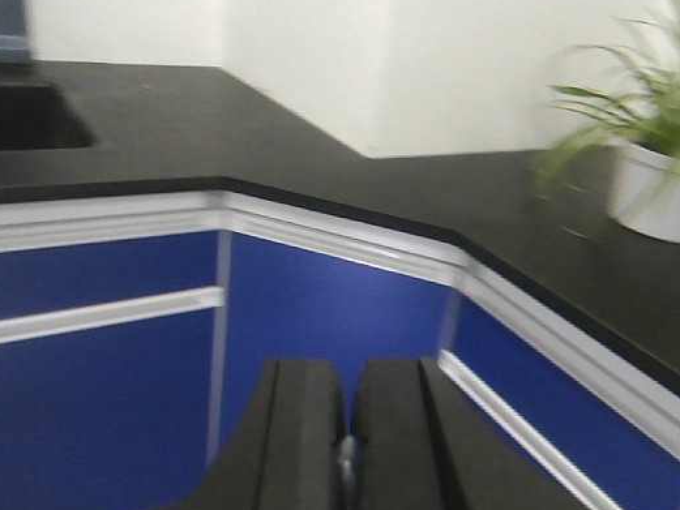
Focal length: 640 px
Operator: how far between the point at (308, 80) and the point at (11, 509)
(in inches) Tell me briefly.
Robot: Roughly 35.6 inches.
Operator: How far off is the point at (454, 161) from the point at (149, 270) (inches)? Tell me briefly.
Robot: Around 22.0 inches.
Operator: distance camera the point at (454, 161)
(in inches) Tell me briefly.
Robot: I'd estimate 45.4 inches.
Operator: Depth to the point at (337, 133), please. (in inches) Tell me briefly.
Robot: The depth is 47.1 inches.
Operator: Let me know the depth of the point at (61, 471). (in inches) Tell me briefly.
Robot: About 41.7 inches from the camera.
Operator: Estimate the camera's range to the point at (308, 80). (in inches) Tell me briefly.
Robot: Roughly 49.6 inches from the viewpoint.
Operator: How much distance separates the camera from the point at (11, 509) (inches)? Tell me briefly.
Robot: 41.2 inches.
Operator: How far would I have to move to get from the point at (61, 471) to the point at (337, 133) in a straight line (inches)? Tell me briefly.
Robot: About 29.0 inches.
